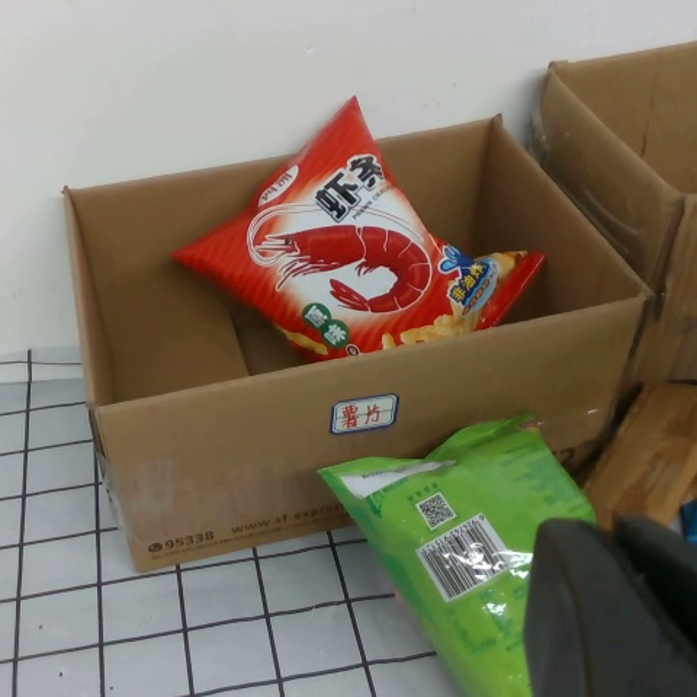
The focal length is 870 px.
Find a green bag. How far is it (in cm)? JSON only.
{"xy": [449, 539], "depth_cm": 42.8}
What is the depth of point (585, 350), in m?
0.49
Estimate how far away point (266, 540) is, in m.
0.55
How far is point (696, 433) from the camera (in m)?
0.53
